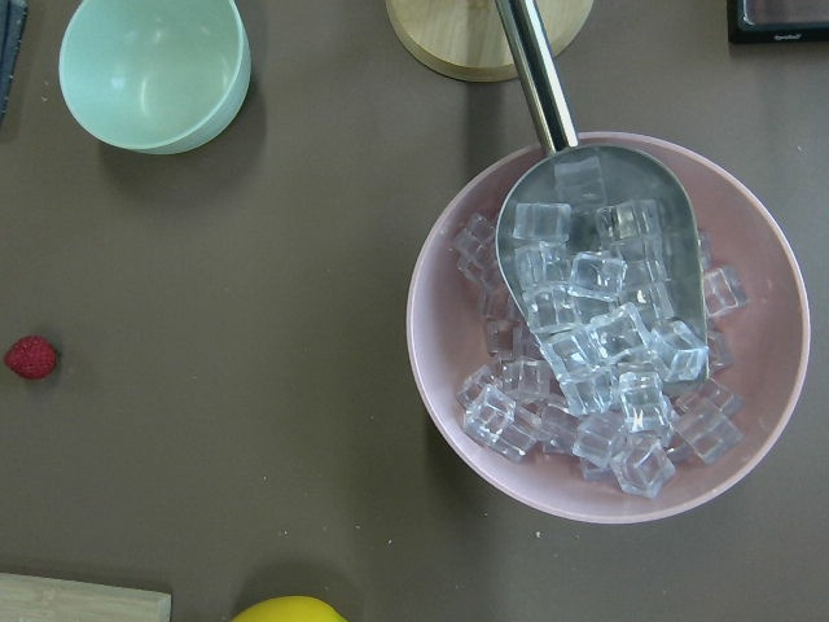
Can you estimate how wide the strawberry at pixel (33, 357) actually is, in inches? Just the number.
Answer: 1.3
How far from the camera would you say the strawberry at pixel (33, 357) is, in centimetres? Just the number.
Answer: 42.8
